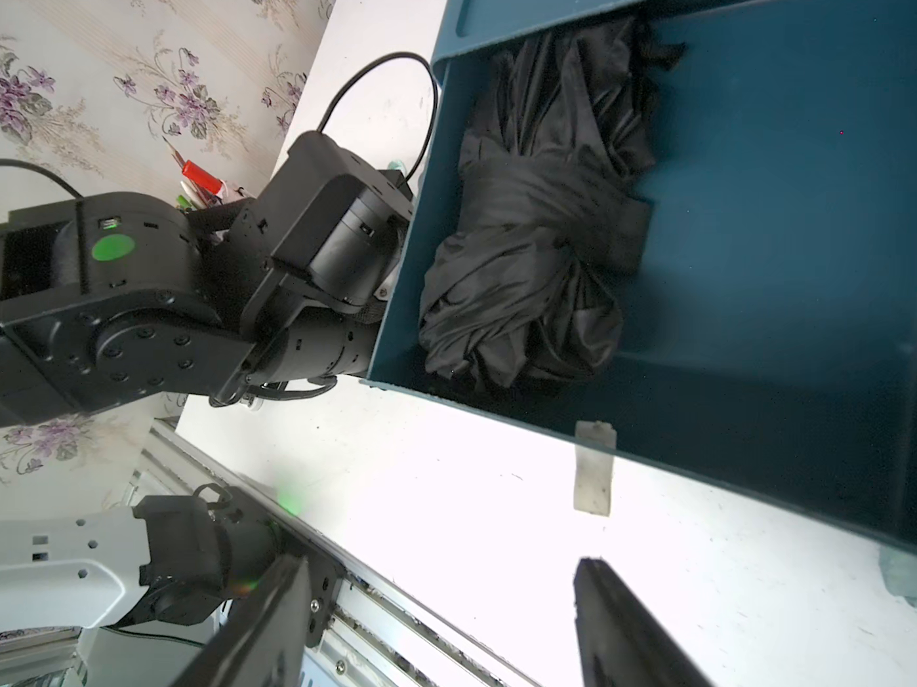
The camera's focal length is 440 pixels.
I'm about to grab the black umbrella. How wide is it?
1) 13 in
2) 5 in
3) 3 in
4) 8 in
3
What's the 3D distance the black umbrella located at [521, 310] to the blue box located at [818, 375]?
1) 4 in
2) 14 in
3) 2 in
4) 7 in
1
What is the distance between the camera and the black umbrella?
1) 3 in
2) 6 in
2
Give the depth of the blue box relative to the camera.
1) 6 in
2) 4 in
1
